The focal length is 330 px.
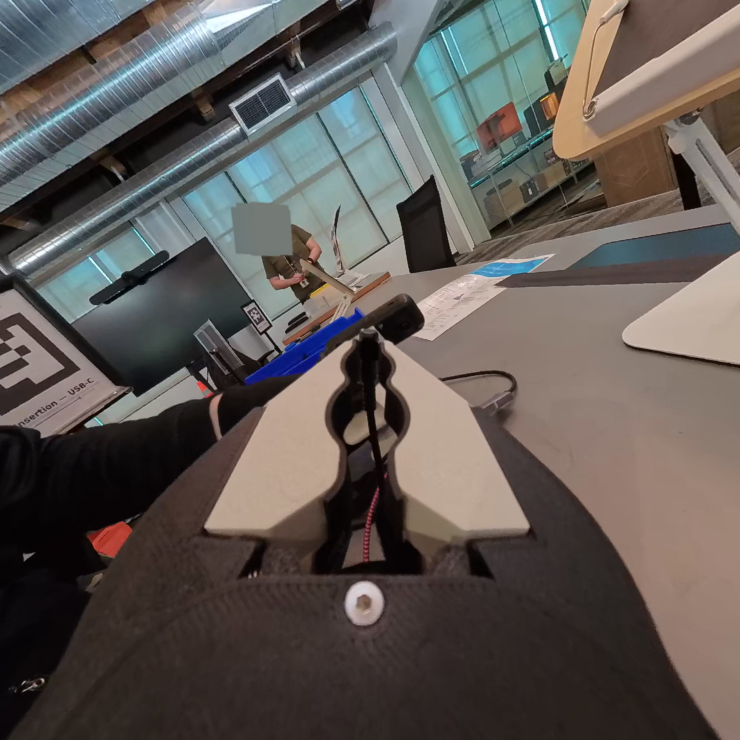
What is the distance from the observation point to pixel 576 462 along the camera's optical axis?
0.710 feet

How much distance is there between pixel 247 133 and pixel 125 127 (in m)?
1.469

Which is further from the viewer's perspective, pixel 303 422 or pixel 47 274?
pixel 47 274

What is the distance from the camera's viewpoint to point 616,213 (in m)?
2.828

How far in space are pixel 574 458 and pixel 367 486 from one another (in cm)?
17.5

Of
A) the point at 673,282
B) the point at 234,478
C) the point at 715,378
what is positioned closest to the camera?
the point at 234,478

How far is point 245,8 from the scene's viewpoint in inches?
100.01

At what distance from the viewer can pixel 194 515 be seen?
65 mm

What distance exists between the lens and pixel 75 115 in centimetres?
246.5

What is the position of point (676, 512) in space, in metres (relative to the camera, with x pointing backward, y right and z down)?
(-0.162, 0.151, 0.071)

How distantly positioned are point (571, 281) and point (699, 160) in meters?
0.241

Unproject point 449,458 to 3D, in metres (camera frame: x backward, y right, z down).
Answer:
(-0.078, 0.019, 0.021)

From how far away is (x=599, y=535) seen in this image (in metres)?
0.062

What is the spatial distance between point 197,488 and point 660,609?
0.186 meters

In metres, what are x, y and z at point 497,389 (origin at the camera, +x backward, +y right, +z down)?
(-0.337, 0.130, 0.021)

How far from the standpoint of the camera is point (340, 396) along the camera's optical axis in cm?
10.0

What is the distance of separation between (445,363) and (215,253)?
3709 mm

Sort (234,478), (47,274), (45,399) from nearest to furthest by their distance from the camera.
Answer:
(234,478) → (45,399) → (47,274)

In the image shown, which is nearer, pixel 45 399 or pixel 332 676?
pixel 332 676

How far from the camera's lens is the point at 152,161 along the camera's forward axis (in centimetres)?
404.6

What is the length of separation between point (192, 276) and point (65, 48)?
5.775 ft

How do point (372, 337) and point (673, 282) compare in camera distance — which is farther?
point (673, 282)

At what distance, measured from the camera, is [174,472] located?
0.339 metres
